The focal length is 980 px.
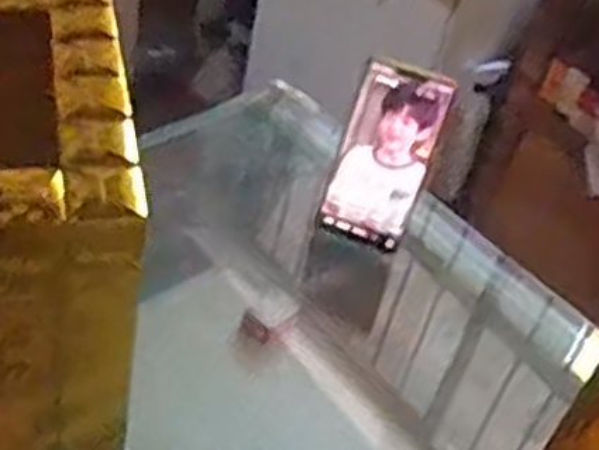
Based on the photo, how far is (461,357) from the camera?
964 mm

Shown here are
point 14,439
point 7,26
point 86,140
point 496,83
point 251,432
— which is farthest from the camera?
point 496,83

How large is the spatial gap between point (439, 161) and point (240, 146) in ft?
3.15

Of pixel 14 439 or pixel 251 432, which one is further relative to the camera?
pixel 251 432

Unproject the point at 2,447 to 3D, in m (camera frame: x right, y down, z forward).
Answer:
(-0.176, 0.132, 0.566)

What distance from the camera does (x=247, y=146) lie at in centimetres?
94.3

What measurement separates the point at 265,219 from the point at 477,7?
0.83 meters

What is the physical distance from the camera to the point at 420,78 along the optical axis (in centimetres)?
76.6

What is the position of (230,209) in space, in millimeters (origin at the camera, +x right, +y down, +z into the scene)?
(-69, -16, 968)

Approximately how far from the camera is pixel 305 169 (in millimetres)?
976

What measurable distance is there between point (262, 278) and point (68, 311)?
0.50 metres

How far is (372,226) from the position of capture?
0.80 metres

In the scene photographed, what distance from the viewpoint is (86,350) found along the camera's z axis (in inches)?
20.96

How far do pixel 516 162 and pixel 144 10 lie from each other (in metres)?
0.78

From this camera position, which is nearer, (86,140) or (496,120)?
(86,140)

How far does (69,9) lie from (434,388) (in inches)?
21.44

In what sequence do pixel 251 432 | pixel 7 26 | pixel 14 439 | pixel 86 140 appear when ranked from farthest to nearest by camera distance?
1. pixel 251 432
2. pixel 7 26
3. pixel 14 439
4. pixel 86 140

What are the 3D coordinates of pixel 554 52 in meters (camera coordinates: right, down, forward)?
(0.422, -0.288, 1.688)

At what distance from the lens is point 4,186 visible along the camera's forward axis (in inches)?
18.83

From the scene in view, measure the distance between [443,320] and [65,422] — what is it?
0.49 m

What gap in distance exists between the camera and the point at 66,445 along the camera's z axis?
581 mm

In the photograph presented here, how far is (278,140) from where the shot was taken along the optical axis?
3.120 ft
